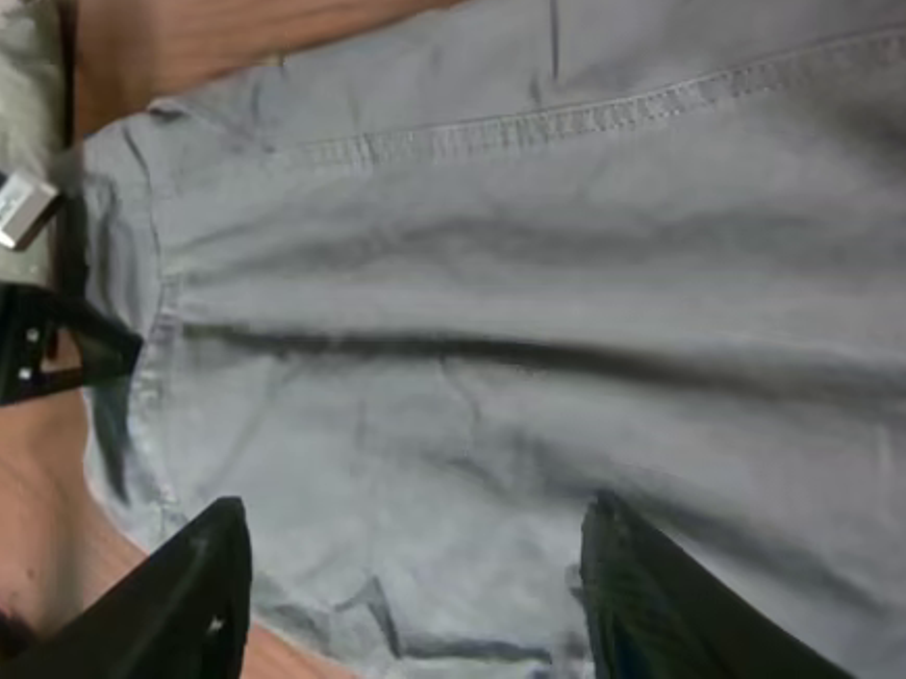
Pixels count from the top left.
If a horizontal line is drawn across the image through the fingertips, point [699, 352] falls above it.
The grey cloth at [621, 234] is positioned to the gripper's right.
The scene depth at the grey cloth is 23 cm.
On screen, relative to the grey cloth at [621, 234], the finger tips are lower.
